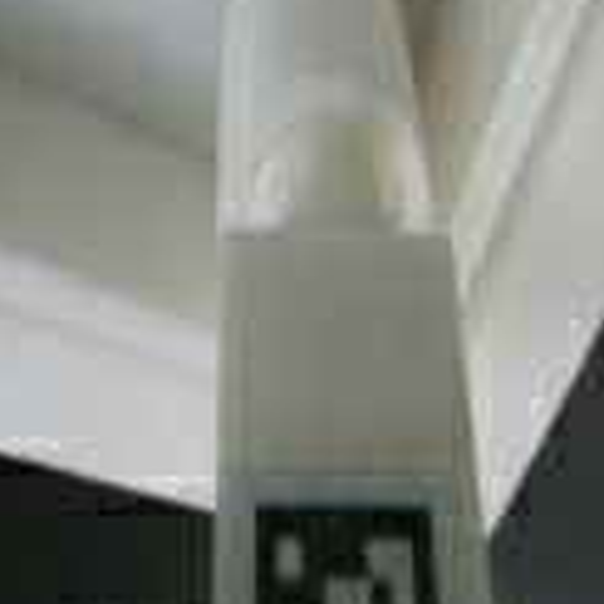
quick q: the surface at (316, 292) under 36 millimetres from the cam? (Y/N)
N.
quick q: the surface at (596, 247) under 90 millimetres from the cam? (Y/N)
N.
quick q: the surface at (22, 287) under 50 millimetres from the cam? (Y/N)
N.
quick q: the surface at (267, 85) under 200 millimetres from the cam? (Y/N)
Y.
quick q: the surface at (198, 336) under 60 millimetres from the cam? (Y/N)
N.
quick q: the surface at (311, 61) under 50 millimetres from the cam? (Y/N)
N.
